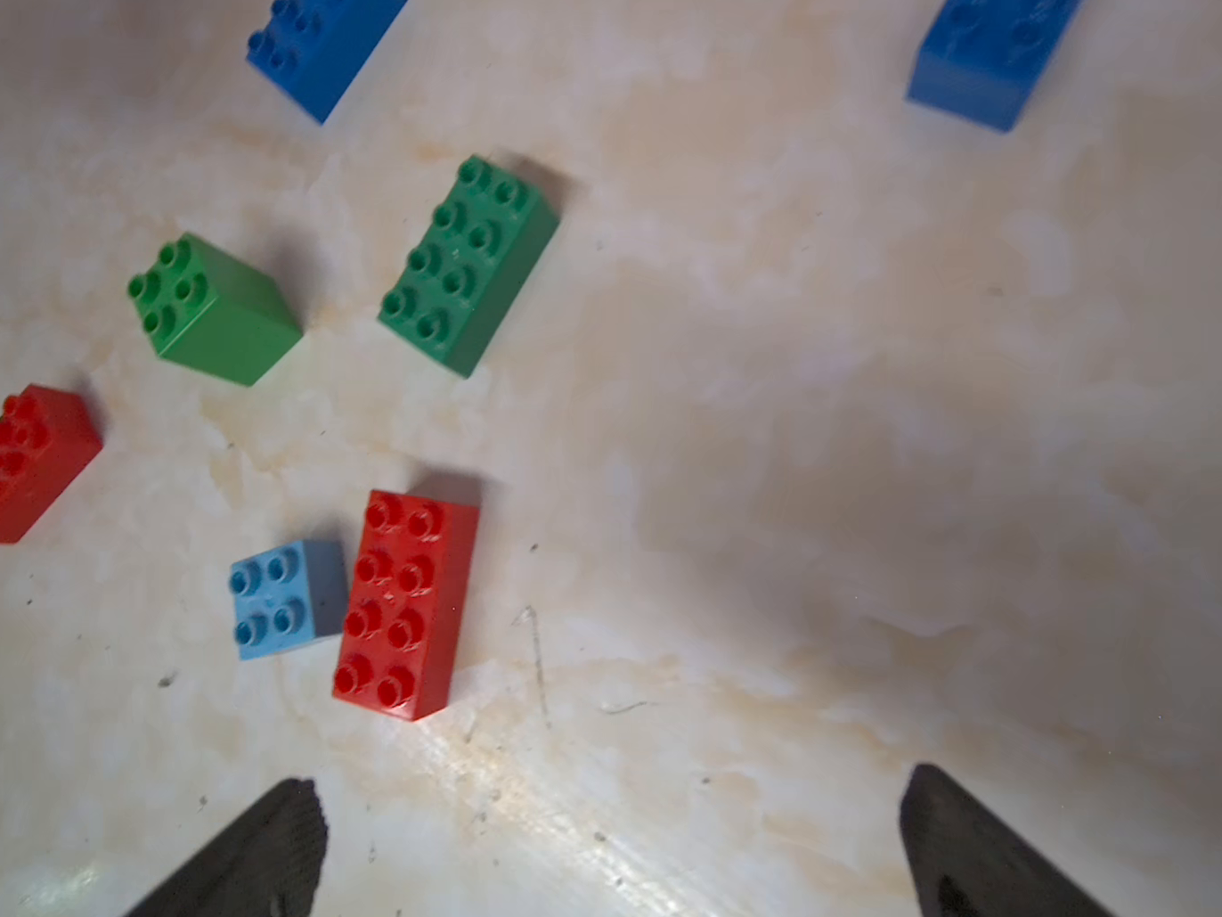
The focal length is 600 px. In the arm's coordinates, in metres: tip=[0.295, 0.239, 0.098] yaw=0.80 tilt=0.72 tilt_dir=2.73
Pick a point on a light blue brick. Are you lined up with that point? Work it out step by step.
Light blue brick: pixel (289, 585)
Where the gripper would land if lowered straight down: (703, 714)
Offset right in the image ~ -0.138 m
Offset up in the image ~ 0.036 m
Image right, in the arm's axes = (cos(yaw), sin(yaw)) = (cos(0.80), sin(0.80)) = (0.697, 0.717)
Image up, in the arm's axes = (-sin(yaw), cos(yaw)) = (-0.717, 0.697)
Move = offset right * image right + offset up * image up = -0.138 * (0.697, 0.717) + 0.036 * (-0.717, 0.697) = (-0.122, -0.074) m
Target = tip + move = (0.295, 0.239) + (-0.122, -0.074) = (0.173, 0.165) m
Distance to move = sqrt((-0.122)**2 + (-0.074)**2) = 0.143 m
Lined up (within 0.02 m)? 0.143 >= 0.02, so no
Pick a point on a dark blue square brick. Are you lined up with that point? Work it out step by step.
Dark blue square brick: pixel (989, 44)
Where the gripper would land if lowered straight down: (703, 714)
Offset right in the image ~ 0.087 m
Offset up in the image ~ 0.171 m
Image right, in the arm's axes = (cos(yaw), sin(yaw)) = (cos(0.80), sin(0.80)) = (0.697, 0.717)
Image up, in the arm's axes = (-sin(yaw), cos(yaw)) = (-0.717, 0.697)
Move = offset right * image right + offset up * image up = 0.087 * (0.697, 0.717) + 0.171 * (-0.717, 0.697) = (-0.062, 0.182) m
Target = tip + move = (0.295, 0.239) + (-0.062, 0.182) = (0.233, 0.421) m
Distance to move = sqrt((-0.062)**2 + 0.182**2) = 0.192 m
Lined up (within 0.02 m)? 0.192 >= 0.02, so no
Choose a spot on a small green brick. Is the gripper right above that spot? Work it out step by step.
Small green brick: pixel (217, 322)
Where the gripper would land if lowered straight down: (703, 714)
Offset right in the image ~ -0.164 m
Offset up in the image ~ 0.121 m
Image right, in the arm's axes = (cos(yaw), sin(yaw)) = (cos(0.80), sin(0.80)) = (0.697, 0.717)
Image up, in the arm's axes = (-sin(yaw), cos(yaw)) = (-0.717, 0.697)
Move = offset right * image right + offset up * image up = -0.164 * (0.697, 0.717) + 0.121 * (-0.717, 0.697) = (-0.201, -0.033) m
Target = tip + move = (0.295, 0.239) + (-0.201, -0.033) = (0.094, 0.206) m
Distance to move = sqrt((-0.201)**2 + (-0.033)**2) = 0.204 m
Lined up (within 0.02 m)? 0.204 >= 0.02, so no
